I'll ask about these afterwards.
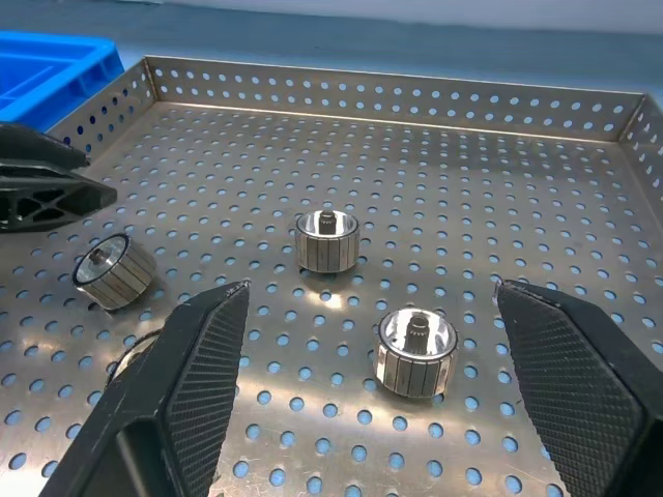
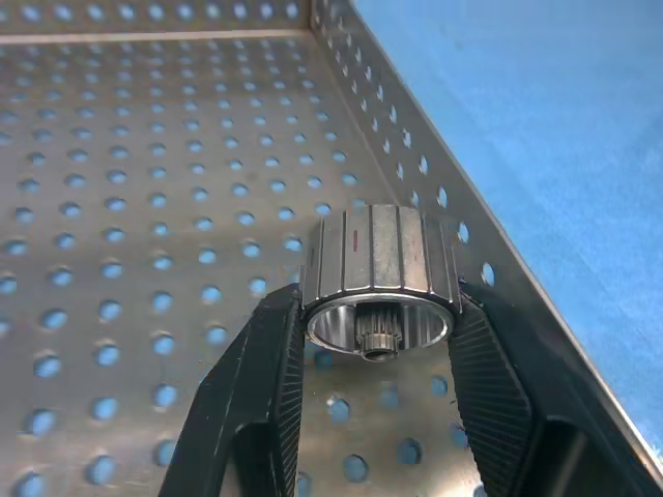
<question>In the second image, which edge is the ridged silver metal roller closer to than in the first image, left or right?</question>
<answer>right</answer>
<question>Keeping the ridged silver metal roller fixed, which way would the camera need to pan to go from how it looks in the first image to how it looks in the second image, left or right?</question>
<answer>left</answer>
